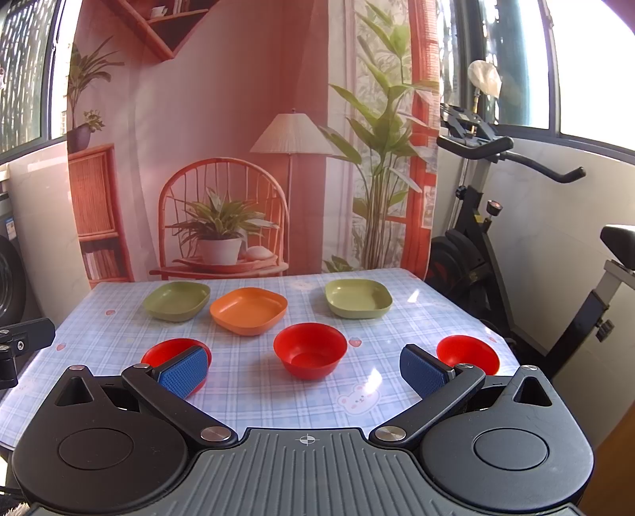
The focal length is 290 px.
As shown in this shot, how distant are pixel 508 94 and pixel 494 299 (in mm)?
1082

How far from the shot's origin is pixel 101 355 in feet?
1.55

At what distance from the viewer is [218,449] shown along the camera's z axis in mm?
53

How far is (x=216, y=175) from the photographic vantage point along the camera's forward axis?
82.2 cm

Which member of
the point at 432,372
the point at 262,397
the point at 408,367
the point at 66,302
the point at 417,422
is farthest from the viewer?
the point at 66,302

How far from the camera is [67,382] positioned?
0.07 metres

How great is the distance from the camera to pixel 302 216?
927 millimetres

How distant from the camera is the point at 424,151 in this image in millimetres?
871

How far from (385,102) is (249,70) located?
0.42 meters

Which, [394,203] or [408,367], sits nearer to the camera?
[408,367]

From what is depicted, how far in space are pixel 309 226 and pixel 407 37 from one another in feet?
2.45

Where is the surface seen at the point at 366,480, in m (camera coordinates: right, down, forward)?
(0.011, 0.036, 0.043)

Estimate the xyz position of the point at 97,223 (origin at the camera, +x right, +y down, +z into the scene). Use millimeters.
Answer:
(-691, -181, 810)

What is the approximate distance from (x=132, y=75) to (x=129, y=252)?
1.923 ft

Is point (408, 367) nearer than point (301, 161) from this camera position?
Yes

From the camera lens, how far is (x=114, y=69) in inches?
24.02

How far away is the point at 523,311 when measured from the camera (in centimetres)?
94.8

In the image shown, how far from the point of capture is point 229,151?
796 mm

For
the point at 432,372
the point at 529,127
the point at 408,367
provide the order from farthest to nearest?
1. the point at 529,127
2. the point at 408,367
3. the point at 432,372

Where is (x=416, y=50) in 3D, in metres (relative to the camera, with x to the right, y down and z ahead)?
(0.374, -0.748, 0.716)

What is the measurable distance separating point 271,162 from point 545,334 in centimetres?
114.2

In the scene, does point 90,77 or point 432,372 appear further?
point 90,77

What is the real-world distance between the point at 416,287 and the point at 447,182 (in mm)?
780
